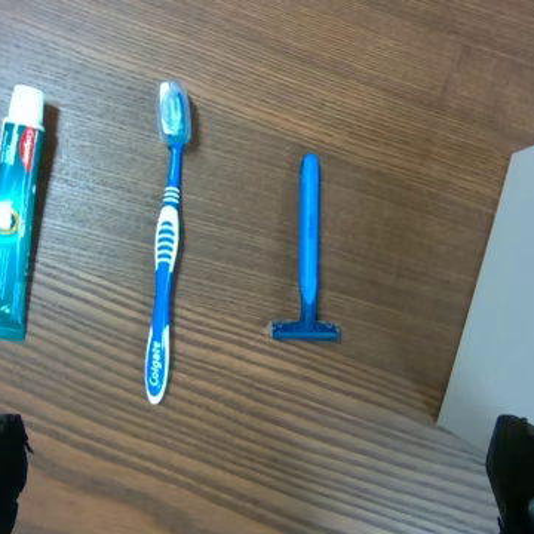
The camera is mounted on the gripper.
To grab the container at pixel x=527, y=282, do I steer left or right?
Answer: right
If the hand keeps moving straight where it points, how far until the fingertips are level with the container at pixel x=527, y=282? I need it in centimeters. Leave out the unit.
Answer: 15.9
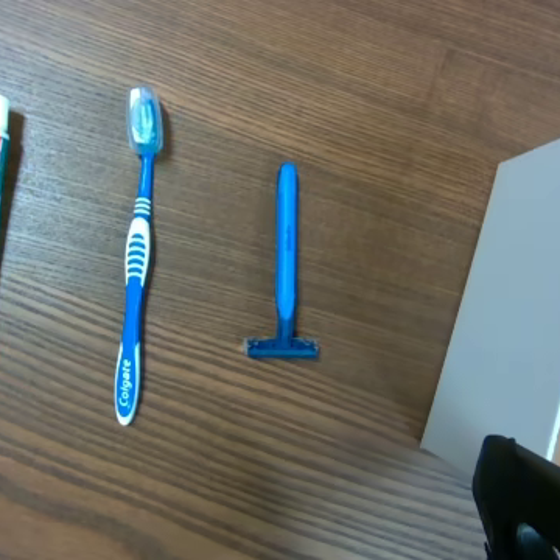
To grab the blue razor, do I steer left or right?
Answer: right
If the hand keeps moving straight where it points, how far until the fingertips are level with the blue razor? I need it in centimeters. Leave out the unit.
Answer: 19.4
